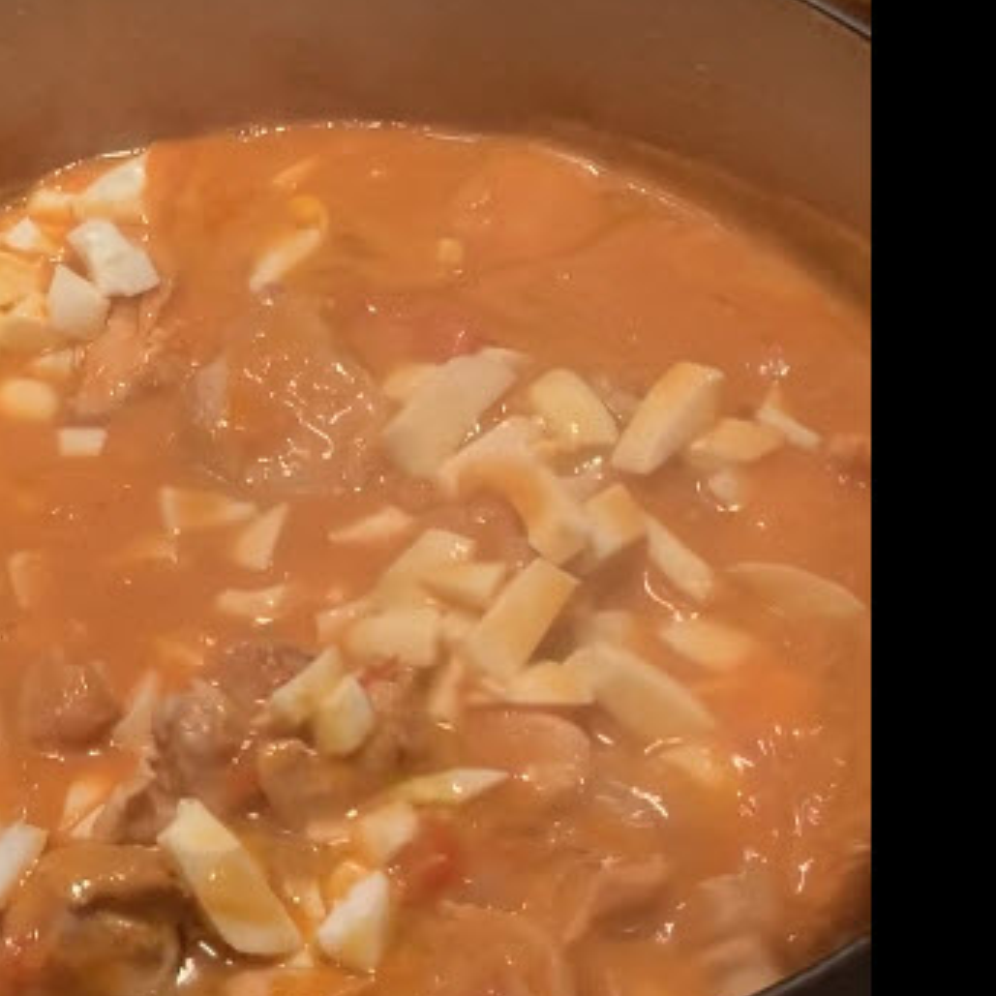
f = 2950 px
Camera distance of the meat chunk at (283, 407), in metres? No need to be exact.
~0.58 m.
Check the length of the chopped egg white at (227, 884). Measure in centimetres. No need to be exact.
~3 cm.
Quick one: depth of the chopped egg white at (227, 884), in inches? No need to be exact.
~19 in.
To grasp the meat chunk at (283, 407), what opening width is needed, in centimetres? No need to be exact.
~4 cm.
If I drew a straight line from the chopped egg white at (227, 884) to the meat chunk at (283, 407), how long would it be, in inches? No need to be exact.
~5 in.
